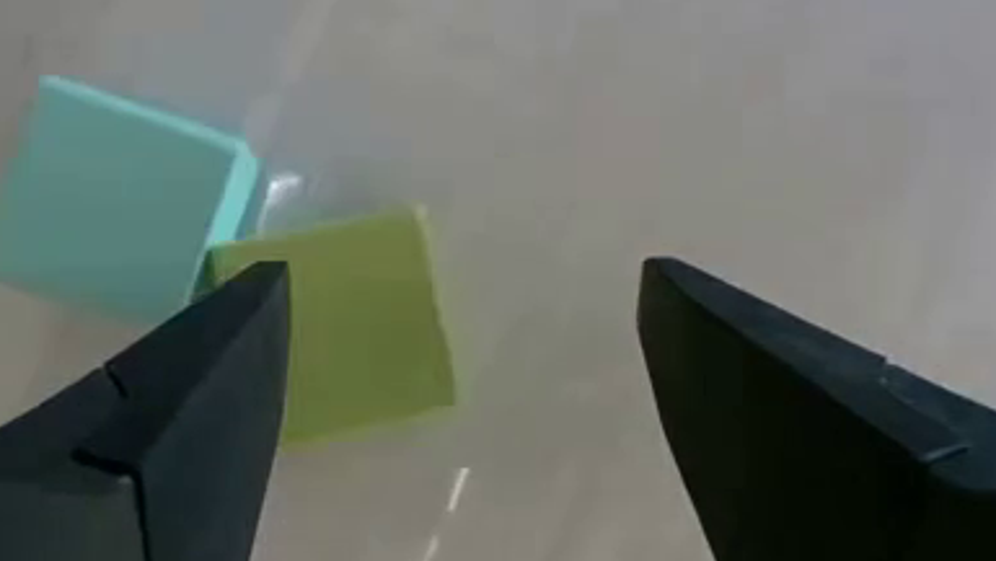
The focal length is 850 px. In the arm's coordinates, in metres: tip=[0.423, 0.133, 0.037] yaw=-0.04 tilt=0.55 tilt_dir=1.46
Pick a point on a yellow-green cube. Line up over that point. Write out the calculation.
Yellow-green cube: at (350, 324)
Where the gripper would land: (458, 307)
Offset right in the image ≈ -0.018 m
Offset up in the image ≈ -0.003 m
Image right, in the arm's axes = (cos(yaw), sin(yaw)) = (cos(-0.04), sin(-0.04)) = (0.999, -0.040)
Image up, in the arm's axes = (-sin(yaw), cos(yaw)) = (0.040, 0.999)
Move = offset right × image right + offset up × image up = -0.018 × (0.999, -0.040) + (-0.003) × (0.040, 0.999) = (-0.018, -0.002) m
Goal = tip + move = (0.423, 0.133) + (-0.018, -0.002) = (0.405, 0.131) m
Length of the move = √((-0.018)² + (-0.002)²) = 0.018 m
Lined up before the move (within 0.02 m)? 0.018 < 0.02, so yes
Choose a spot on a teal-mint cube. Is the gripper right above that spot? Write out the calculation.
Teal-mint cube: at (115, 200)
Where the gripper would land: (458, 307)
Offset right in the image ≈ -0.052 m
Offset up in the image ≈ 0.014 m
Image right, in the arm's axes = (cos(yaw), sin(yaw)) = (cos(-0.04), sin(-0.04)) = (0.999, -0.040)
Image up, in the arm's axes = (-sin(yaw), cos(yaw)) = (0.040, 0.999)
Move = offset right × image right + offset up × image up = -0.052 × (0.999, -0.040) + 0.014 × (0.040, 0.999) = (-0.051, 0.016) m
Goal = tip + move = (0.423, 0.133) + (-0.051, 0.016) = (0.372, 0.149) m
Length of the move = √((-0.051)² + 0.016²) = 0.053 m
Lined up (within 0.02 m)? 0.053 ≥ 0.02, so no
